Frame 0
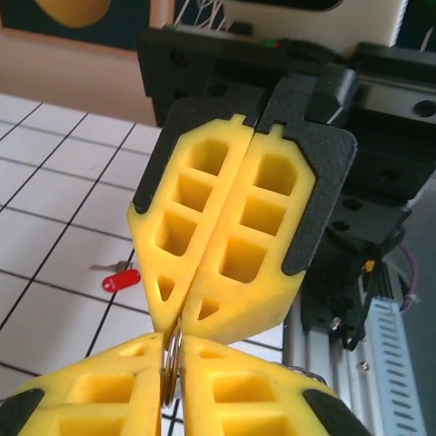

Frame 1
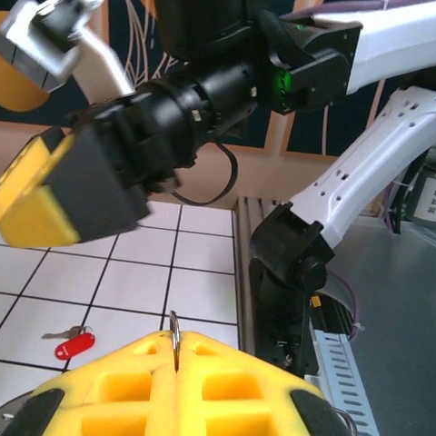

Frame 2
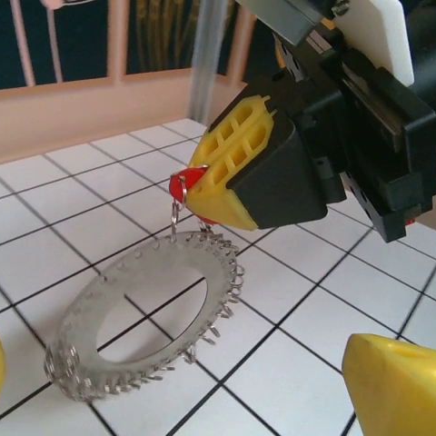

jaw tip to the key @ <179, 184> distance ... 10.5 cm
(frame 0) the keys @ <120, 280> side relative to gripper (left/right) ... Left
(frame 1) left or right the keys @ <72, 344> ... Left
